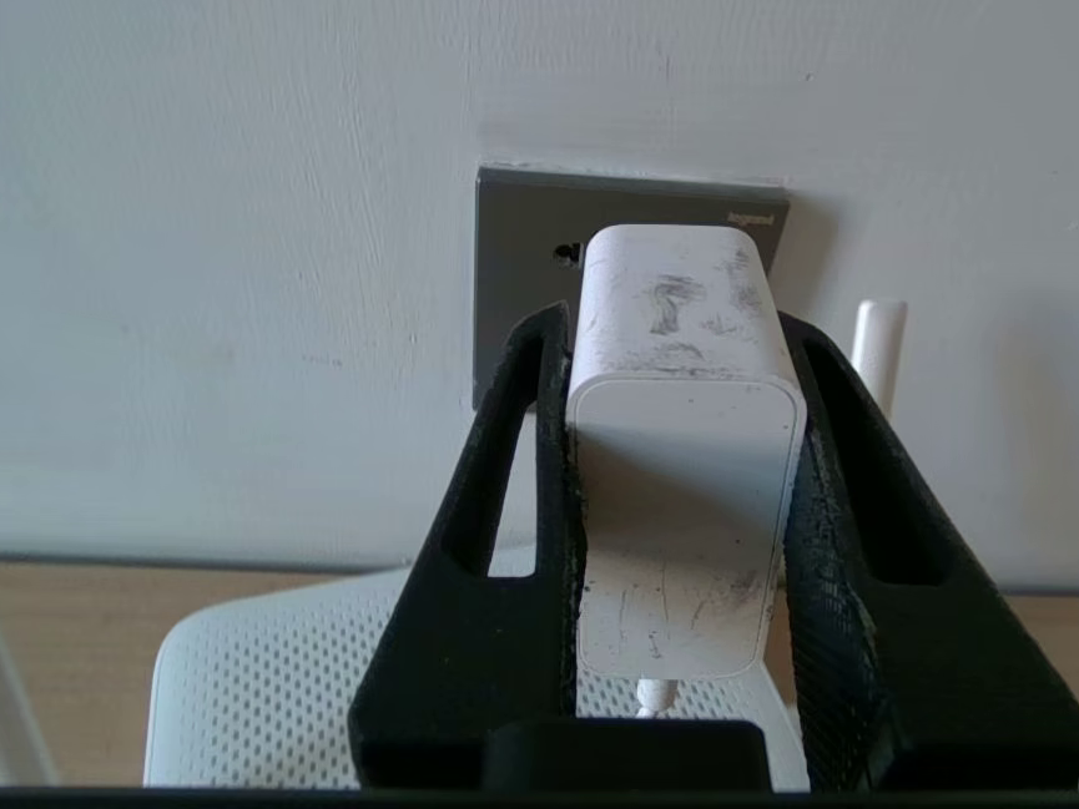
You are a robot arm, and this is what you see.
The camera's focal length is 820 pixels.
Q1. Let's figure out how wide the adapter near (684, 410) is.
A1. 3 cm.

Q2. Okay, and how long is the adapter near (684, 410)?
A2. 7 cm.

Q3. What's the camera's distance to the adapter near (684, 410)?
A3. 9 cm.

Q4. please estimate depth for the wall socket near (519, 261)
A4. 24 cm.

